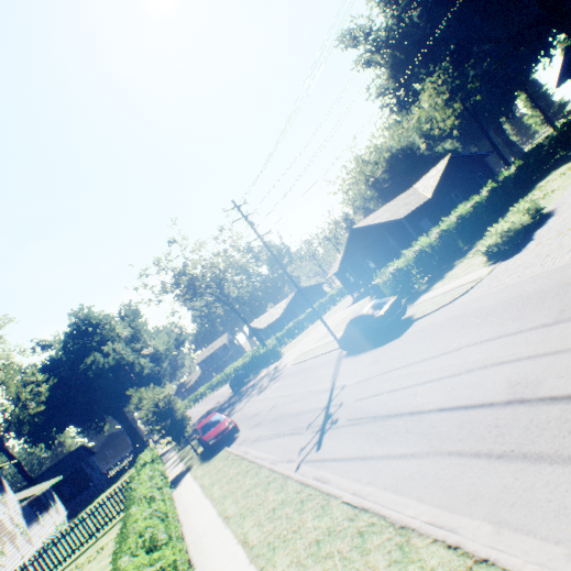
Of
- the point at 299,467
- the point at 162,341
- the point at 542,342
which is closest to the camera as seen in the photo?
the point at 542,342

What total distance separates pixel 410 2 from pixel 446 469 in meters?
46.5

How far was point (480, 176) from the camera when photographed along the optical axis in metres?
36.8

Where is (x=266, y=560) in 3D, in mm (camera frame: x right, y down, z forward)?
(-354, 5491, 7187)

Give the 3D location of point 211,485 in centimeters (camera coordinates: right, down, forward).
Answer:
(-293, 807, 1455)

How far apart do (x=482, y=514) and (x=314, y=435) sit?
764 cm

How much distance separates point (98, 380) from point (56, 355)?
10400 millimetres

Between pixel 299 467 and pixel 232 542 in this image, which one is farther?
pixel 299 467

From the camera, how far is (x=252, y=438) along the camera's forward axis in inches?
686

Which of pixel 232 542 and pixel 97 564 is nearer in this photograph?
pixel 232 542

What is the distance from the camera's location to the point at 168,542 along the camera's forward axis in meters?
9.36

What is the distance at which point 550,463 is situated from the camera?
4.69 meters

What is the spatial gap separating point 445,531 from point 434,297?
535 inches

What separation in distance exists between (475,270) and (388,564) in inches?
565

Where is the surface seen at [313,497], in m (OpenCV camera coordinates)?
(0.65, 4.82, 8.09)

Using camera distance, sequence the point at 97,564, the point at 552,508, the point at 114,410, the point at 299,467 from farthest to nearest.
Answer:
the point at 114,410
the point at 97,564
the point at 299,467
the point at 552,508

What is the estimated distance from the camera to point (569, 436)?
191 inches

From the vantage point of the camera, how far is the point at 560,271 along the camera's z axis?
32.2 feet

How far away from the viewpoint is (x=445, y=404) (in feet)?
25.9

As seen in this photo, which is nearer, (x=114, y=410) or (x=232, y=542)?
(x=232, y=542)

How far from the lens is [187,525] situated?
486 inches

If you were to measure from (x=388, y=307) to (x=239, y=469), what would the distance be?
955 centimetres

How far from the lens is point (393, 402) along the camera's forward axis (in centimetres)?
988
